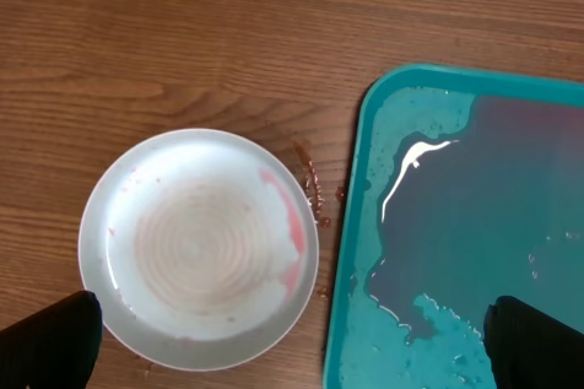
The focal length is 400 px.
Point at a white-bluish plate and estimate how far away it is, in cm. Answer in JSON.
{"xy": [199, 237], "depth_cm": 32.4}
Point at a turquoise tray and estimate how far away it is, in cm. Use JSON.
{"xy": [529, 212], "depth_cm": 32.3}
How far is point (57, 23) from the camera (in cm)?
34.6
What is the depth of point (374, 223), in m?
0.33
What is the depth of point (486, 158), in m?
0.33
